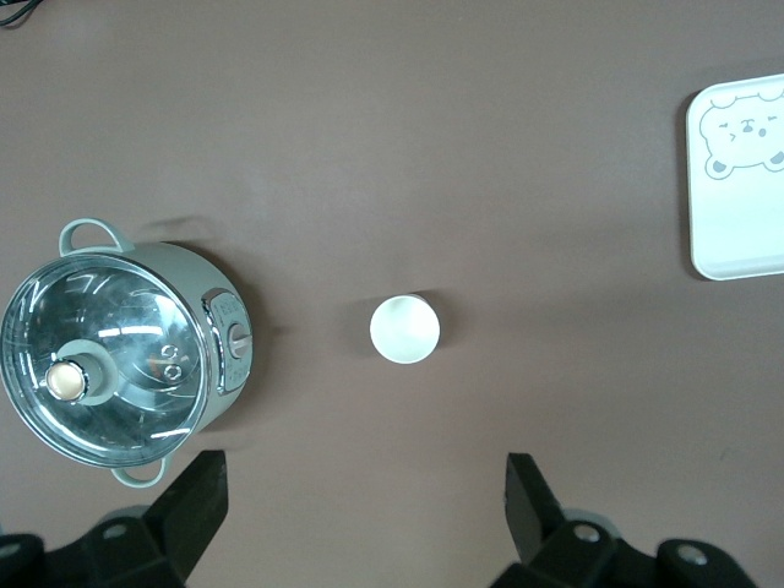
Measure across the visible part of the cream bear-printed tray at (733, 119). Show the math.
True span ≈ 22.0 cm
Opposite edges: (735, 82), (735, 277)
Apparent span = 277 − 82 = 195 px
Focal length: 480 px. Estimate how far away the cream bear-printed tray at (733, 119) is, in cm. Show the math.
Depth = focal length × true span ÷ apparent span = 480 × 22.0 ÷ 195 = 54.2 cm
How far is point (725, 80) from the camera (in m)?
0.533
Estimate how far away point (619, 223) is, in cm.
56.9
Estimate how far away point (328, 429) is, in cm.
64.5
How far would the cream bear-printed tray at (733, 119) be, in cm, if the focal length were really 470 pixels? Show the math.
Depth = focal length × true span ÷ apparent span = 470 × 22.0 ÷ 195 = 53.0 cm
